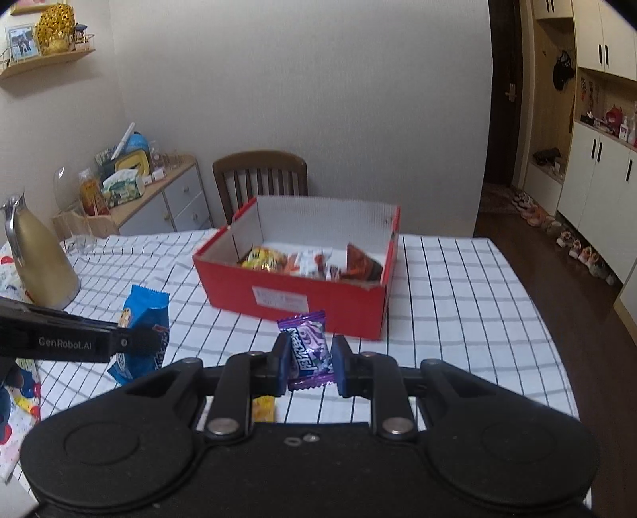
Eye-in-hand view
How much more distant from the viewpoint is the desk at pixel <458, 303> than the purple candy at pixel <309, 347>? Roughly is fine.

30 centimeters

Which sits further from the lens, the red box at pixel <299, 295> or point <542, 155>?

Point <542, 155>

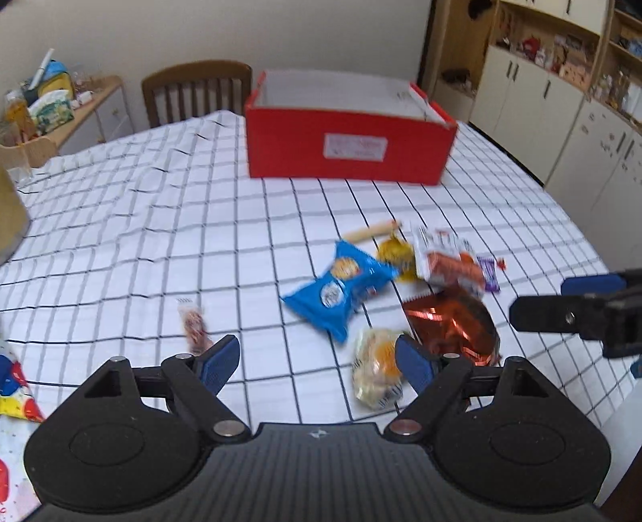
How much more distant from the viewpoint is the wooden chair at pixel <197, 88> than the pale round bun pack at pixel <377, 370>? Roughly is fine.

76 centimeters

Which sits further from the lens, the shiny red foil bag at pixel <454, 325> or the yellow pack at pixel <397, 253>?

The yellow pack

